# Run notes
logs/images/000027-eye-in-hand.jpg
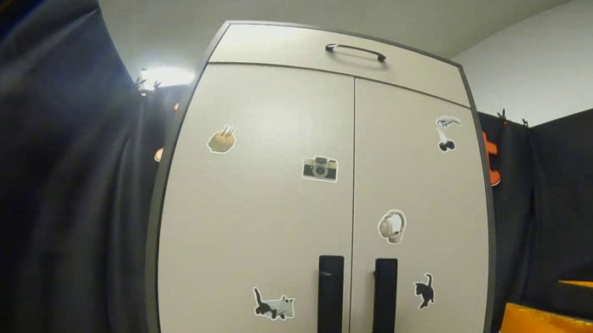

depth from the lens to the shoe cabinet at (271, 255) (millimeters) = 317
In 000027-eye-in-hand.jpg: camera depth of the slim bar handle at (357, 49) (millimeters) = 471
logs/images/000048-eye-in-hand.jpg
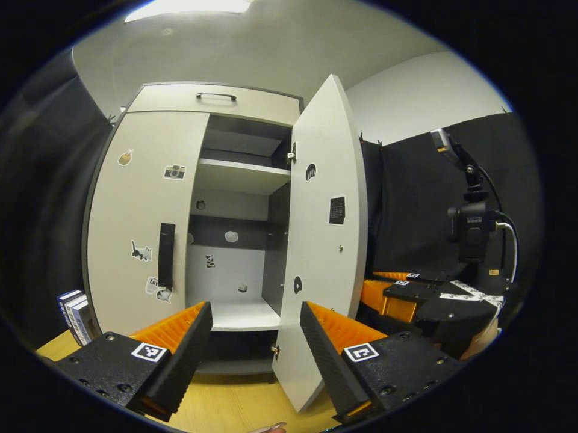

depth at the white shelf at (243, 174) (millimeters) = 509
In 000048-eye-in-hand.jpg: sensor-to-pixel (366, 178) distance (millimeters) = 1118
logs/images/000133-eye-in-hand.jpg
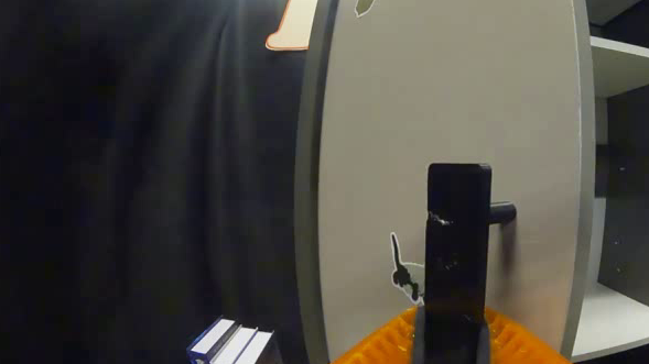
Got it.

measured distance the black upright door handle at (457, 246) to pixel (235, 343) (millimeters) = 568
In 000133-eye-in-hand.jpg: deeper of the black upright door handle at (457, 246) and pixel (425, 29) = pixel (425, 29)
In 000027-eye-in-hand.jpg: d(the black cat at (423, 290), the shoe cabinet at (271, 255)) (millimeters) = 220
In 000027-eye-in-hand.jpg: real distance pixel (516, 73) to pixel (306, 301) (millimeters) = 1799
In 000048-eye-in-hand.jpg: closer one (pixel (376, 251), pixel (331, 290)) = pixel (331, 290)
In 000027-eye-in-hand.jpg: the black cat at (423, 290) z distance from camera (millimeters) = 312
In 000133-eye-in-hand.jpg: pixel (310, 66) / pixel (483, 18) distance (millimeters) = 205
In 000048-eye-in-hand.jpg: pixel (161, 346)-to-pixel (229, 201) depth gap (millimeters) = 644
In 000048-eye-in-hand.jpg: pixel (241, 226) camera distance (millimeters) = 715
